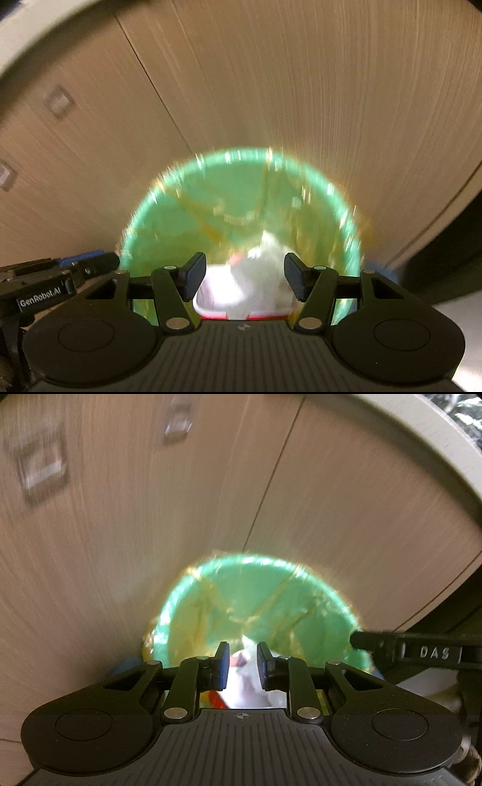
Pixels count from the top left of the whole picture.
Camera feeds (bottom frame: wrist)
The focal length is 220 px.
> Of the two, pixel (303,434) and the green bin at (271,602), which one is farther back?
The green bin at (271,602).
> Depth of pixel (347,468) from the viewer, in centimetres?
Approximately 23.8 cm.
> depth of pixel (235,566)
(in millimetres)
Approximately 357 mm.
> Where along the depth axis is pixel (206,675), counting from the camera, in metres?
Approximately 0.096 m.
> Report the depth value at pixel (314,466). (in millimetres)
Approximately 255 mm.
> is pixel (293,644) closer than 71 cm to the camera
Yes.
